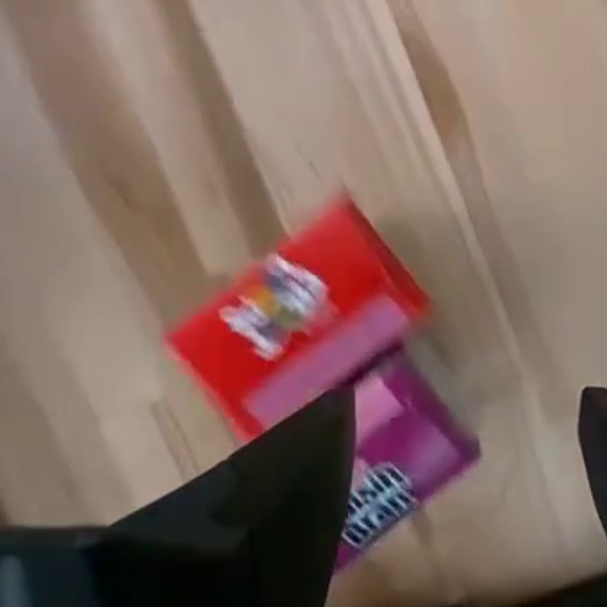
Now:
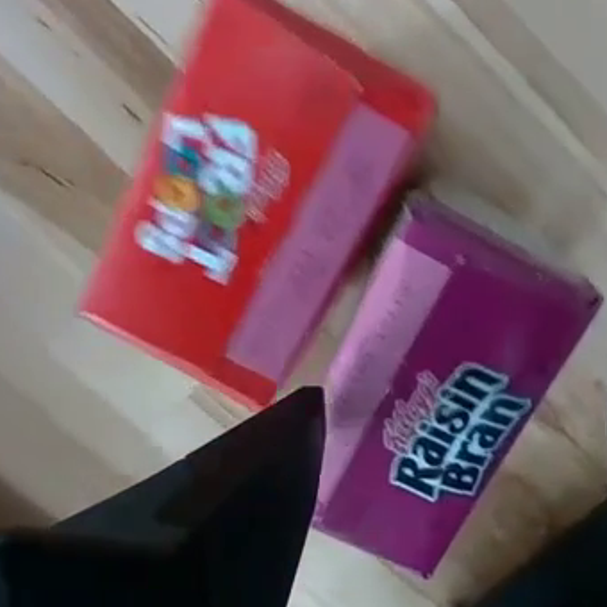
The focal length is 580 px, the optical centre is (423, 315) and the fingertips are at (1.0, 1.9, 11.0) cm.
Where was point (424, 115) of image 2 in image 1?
[419, 310]
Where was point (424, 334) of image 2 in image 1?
[371, 438]
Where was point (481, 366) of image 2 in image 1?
[395, 468]
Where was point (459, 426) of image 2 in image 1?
[369, 500]
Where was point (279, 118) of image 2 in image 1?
[341, 283]
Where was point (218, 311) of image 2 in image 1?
[254, 375]
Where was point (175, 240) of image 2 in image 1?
[248, 323]
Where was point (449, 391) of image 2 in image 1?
[371, 475]
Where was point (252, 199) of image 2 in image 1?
[307, 321]
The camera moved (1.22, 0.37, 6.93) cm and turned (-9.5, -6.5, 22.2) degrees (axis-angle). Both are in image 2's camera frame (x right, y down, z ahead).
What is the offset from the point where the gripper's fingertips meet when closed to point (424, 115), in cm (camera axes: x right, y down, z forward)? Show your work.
Same point in image 1: (419, 310)
Lens distortion: small
Without the rotation = (419, 310) rotated by (9.5, 6.5, -22.2) degrees = (464, 204)
Shift in y = 204 - 115 = 89 px
Pixels from centre = 204 - 315 = -111 px
Depth = (focal length · move down - pixels from centre · move ahead) / shift = (580 · 0.37 - (-111) · 6.93) / 89 = (214.6 - (-769.23)) / 89 = 983.83 / 89 = 11.1 cm
Right of the camera = (x - centre x) · depth / focal length = (424 - 423) · 11.1 / 580 = 0.0 cm
Down from the camera = (y - centre y) · depth / focal length = (115 - 315) · 11.1 / 580 = -3.8 cm
Offset = (right, down, depth) - fingertips = (0.0, -3.8, 11.1) - (1.0, 1.9, 11.0) = (-1.0, -5.7, 0.1) cm
Between the fingers? no
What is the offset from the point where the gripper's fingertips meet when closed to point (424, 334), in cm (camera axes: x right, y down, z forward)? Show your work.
Same point in image 1: (371, 438)
Lens distortion: small
Without the rotation = (371, 438) rotated by (9.5, 6.5, -22.2) degrees = (467, 340)
Shift in x = 467 - 424 = 43 px
Pixels from centre = 467 - 423 = 44 px
Depth = (focal length · move right - pixels from centre · move ahead) / shift = (580 · 1.22 - 44 · 6.93) / 43 = (707.6 - 304.92) / 43 = 402.68 / 43 = 9.4 cm
Right of the camera = (x - centre x) · depth / focal length = (424 - 423) · 9.4 / 580 = 0.0 cm
Down from the camera = (y - centre y) · depth / focal length = (334 - 315) · 9.4 / 580 = 0.3 cm
Offset = (right, down, depth) - fingertips = (0.0, 0.3, 9.4) - (1.0, 1.9, 11.0) = (-1.0, -1.6, -1.6) cm
Between the fingers? no
